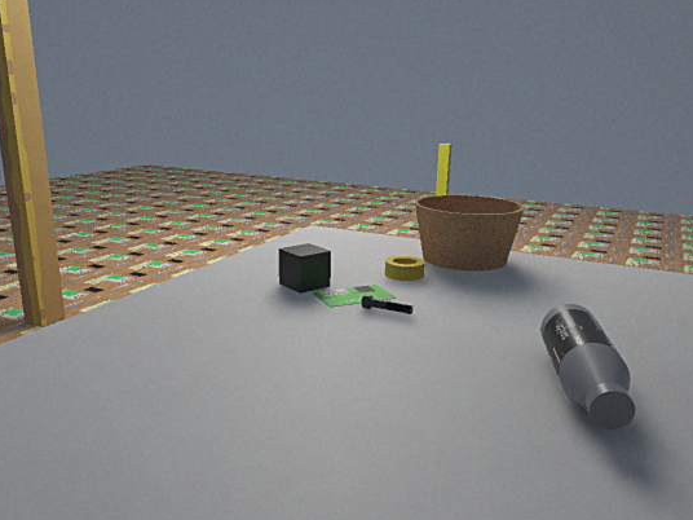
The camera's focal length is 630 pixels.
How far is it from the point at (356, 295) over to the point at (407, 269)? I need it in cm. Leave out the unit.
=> 9.4
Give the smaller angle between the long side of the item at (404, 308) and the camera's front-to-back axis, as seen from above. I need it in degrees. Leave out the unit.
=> 64
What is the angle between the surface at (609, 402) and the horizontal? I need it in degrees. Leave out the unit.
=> 90
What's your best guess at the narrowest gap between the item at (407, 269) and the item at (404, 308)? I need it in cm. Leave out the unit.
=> 10.9
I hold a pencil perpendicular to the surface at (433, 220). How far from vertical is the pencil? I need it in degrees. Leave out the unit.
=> 79
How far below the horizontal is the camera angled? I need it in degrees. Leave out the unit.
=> 16
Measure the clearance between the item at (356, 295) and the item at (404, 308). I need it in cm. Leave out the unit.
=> 1.1
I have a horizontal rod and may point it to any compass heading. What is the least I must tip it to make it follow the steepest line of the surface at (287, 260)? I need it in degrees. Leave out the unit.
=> 89
